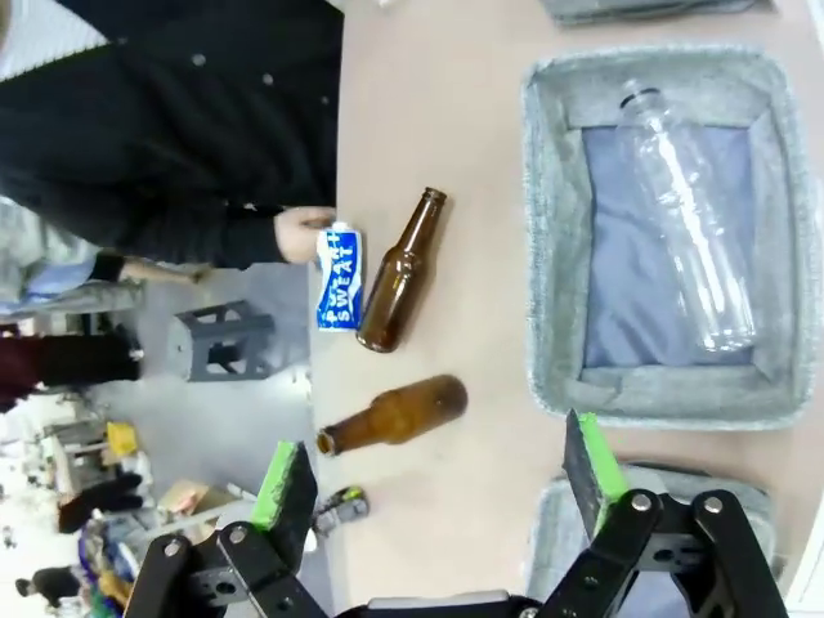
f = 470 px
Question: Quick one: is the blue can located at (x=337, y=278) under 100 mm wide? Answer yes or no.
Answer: yes

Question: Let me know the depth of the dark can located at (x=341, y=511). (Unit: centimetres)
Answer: 58.1 cm.

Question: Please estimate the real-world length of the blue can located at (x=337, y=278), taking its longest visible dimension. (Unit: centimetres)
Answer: Roughly 13.2 cm.

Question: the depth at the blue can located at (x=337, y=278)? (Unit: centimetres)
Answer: Approximately 56.7 cm.

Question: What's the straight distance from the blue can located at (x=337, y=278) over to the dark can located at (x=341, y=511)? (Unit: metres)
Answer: Best guess: 0.307 m.

